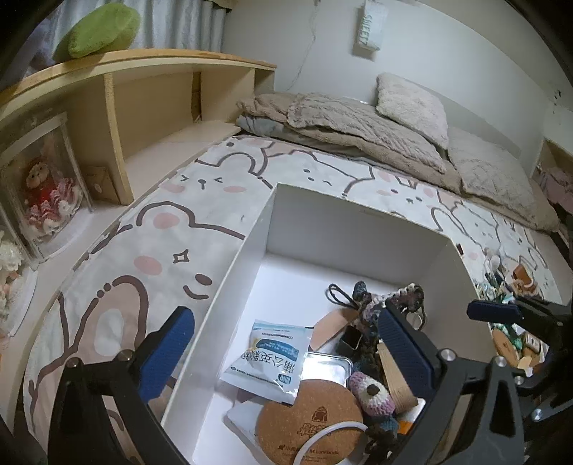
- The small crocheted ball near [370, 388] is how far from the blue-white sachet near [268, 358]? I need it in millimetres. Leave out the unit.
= 97
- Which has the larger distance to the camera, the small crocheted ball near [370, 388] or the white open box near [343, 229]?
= white open box
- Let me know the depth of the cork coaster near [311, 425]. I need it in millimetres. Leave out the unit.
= 139
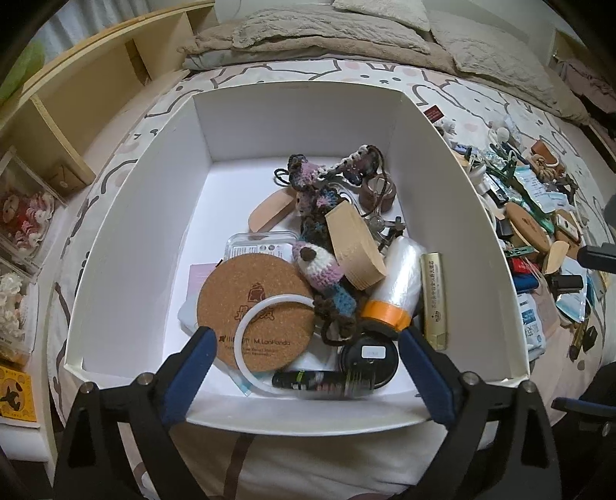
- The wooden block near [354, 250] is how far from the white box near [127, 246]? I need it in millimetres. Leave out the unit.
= 177
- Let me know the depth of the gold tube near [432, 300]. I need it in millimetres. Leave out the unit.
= 171
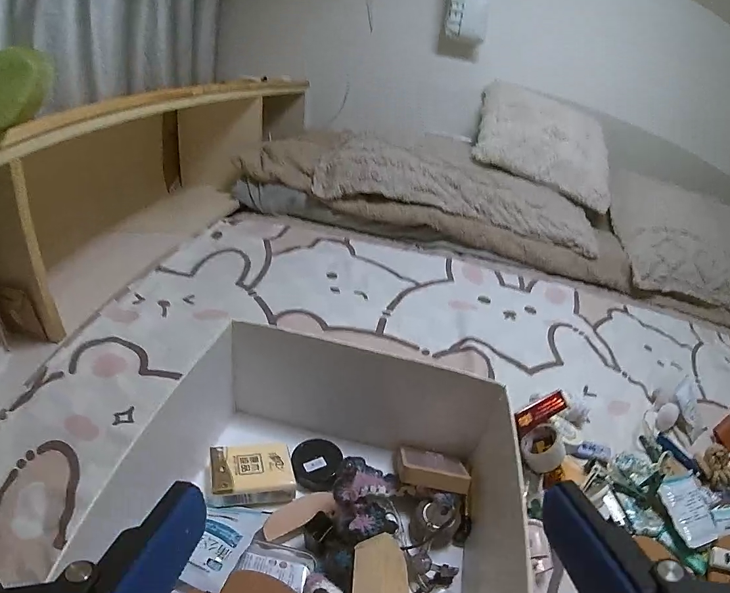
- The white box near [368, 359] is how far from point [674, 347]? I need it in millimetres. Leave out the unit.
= 692
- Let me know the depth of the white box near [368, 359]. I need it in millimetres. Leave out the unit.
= 353
